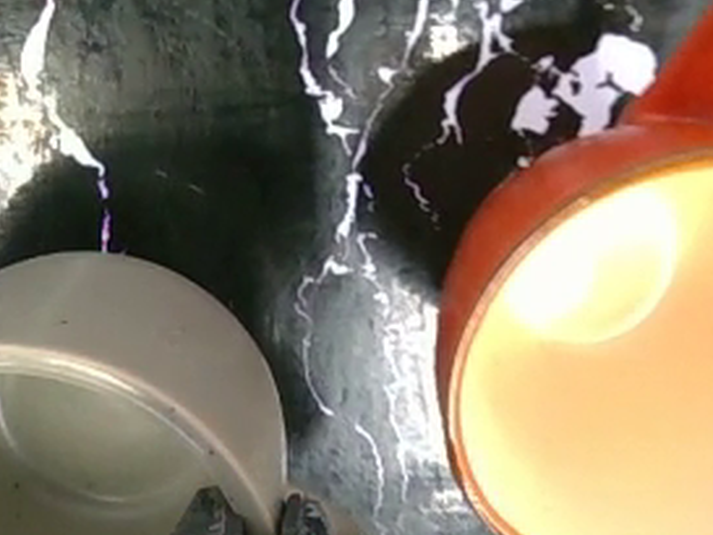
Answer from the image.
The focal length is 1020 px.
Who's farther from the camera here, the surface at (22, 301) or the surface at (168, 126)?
The surface at (168, 126) is deeper.

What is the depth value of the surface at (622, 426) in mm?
152 mm or so.

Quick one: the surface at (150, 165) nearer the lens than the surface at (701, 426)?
No.

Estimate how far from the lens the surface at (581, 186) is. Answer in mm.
That's 127 mm.

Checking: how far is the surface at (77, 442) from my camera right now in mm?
That's 175 mm.

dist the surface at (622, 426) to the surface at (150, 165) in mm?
Roughly 88 mm in a straight line.

